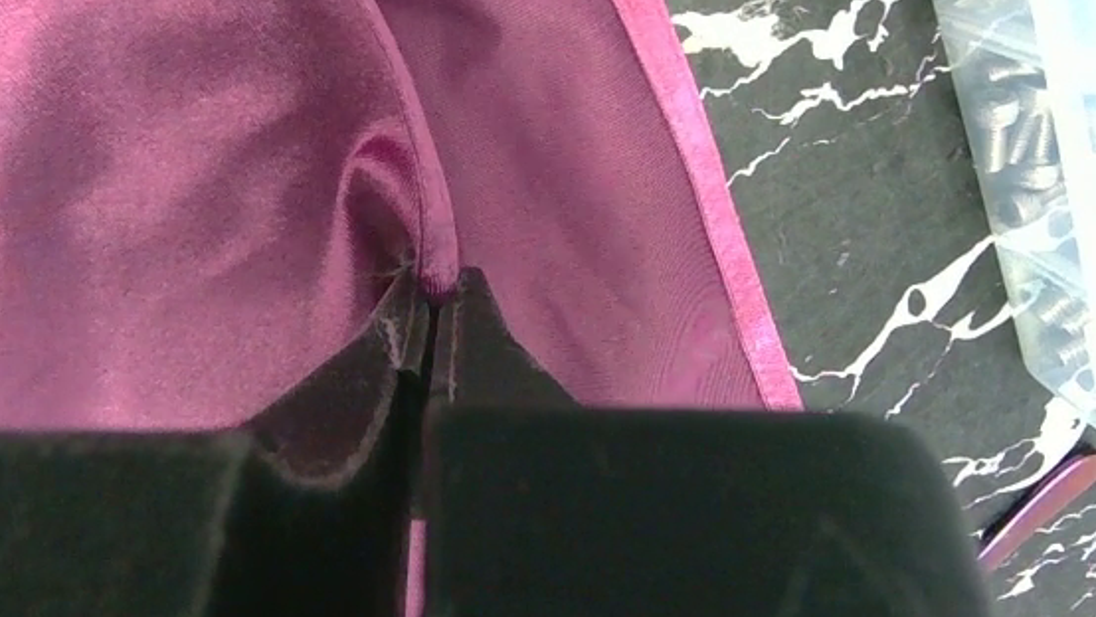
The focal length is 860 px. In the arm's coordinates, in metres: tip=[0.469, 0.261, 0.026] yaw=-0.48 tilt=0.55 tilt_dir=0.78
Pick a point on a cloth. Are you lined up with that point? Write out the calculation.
Cloth: at (159, 34)
Going straight down, the gripper lands at: (431, 263)
Error right in the image ≈ -0.042 m
Error up in the image ≈ 0.044 m
Image right, in the arm's axes = (cos(yaw), sin(yaw)) = (cos(-0.48), sin(-0.48)) = (0.887, -0.462)
Image up, in the arm's axes = (-sin(yaw), cos(yaw)) = (0.462, 0.887)
Move = error right × image right + error up × image up = -0.042 × (0.887, -0.462) + 0.044 × (0.462, 0.887) = (-0.017, 0.058) m
Target = tip + move = (0.469, 0.261) + (-0.017, 0.058) = (0.452, 0.319) m
Length of the move = √((-0.017)² + 0.058²) = 0.060 m
Lined up (within 0.02 m)? 0.060 ≥ 0.02, so no
